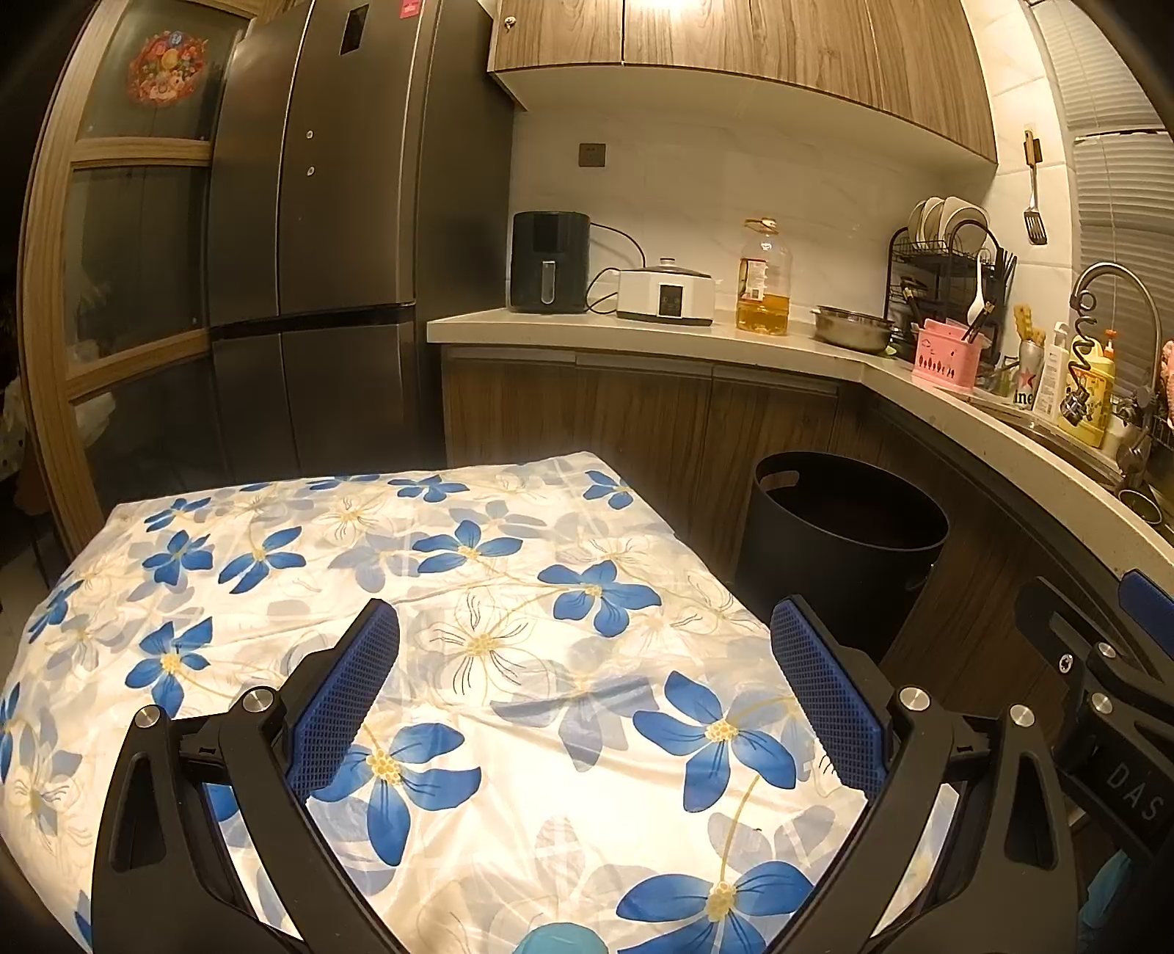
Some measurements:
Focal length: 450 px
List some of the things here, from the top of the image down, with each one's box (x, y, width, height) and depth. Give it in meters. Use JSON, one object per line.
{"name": "stainless steel refrigerator", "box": [207, 0, 307, 482], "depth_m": 0.728}
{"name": "white plate", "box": [916, 197, 28, 45], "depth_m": 0.865}
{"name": "black air fryer", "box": [510, 211, 80, 102], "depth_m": 1.120}
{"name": "cooking oil bottle", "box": [737, 218, 55, 117], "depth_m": 1.083}
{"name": "black dish rack", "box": [882, 222, 128, 146], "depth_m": 1.058}
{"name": "white rice cooker", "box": [616, 258, 99, 68], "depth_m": 1.066}
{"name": "metal bowl", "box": [813, 306, 80, 48], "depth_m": 1.081}
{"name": "pink plastic basket", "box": [913, 319, 77, 74], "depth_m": 0.718}
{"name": "black trash bin", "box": [734, 452, 215, 210], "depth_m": 0.306}

